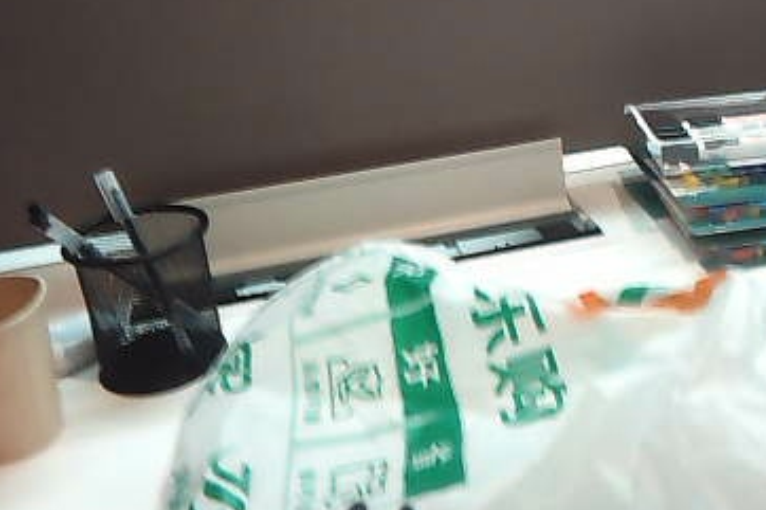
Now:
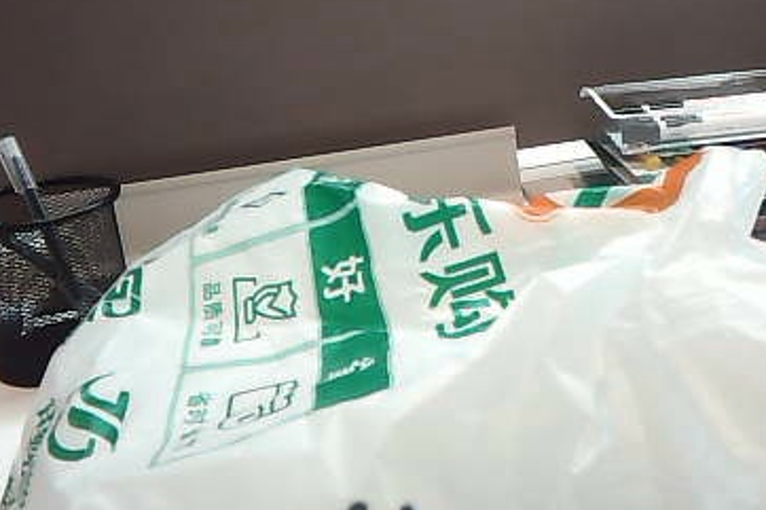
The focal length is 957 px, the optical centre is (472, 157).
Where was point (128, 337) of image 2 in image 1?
[244, 412]
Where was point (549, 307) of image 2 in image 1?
[594, 412]
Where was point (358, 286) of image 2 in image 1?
[434, 374]
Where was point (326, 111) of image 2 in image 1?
[386, 126]
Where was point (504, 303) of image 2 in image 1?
[558, 395]
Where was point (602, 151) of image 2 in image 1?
[643, 164]
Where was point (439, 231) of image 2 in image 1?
[502, 329]
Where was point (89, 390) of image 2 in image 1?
[218, 464]
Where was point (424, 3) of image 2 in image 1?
[476, 24]
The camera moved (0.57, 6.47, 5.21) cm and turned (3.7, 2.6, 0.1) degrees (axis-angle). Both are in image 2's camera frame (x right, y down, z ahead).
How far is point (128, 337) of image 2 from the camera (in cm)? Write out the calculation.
Same point in image 1: (244, 412)
Lens distortion: small
With the camera's turn undone = (244, 412) rotated by (-3.7, -2.6, -0.1) degrees = (193, 483)
Shift in y = 483 - 337 = 146 px
Pixels from centre = 483 - 157 = 326 px
Depth = (focal length * move down - pixels from centre * move ahead) / shift = (957 * 6.47 - 326 * 5.21) / 146 = (6191.79 - 1698.46) / 146 = 4493.33 / 146 = 30.8 cm
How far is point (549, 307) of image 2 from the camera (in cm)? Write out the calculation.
Same point in image 1: (594, 412)
Lens distortion: small
With the camera's turn undone = (594, 412) rotated by (-3.7, -2.6, -0.1) degrees = (553, 478)
Shift in y = 478 - 307 = 171 px
Pixels from centre = 478 - 157 = 321 px
Depth = (focal length * move down - pixels from centre * move ahead) / shift = (957 * 6.47 - 321 * 5.21) / 171 = (6191.79 - 1672.41) / 171 = 4519.38 / 171 = 26.4 cm
